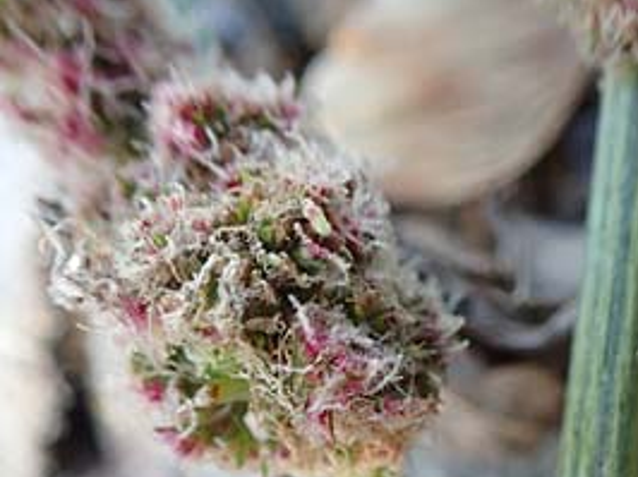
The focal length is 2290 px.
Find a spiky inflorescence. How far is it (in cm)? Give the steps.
Location: (262, 293)
Edge pixels: (152, 111), (377, 466)
Span in pixels = sqrt((377 - 152)^2 + (466 - 111)^2) = 420 px
True span ≈ 2.0 cm
Depth = focal length * true span / span in pixels = 2290 * 2.0 / 420 = 10.9 cm
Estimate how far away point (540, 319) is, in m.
0.158
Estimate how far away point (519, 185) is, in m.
0.166
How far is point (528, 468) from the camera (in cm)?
16.0
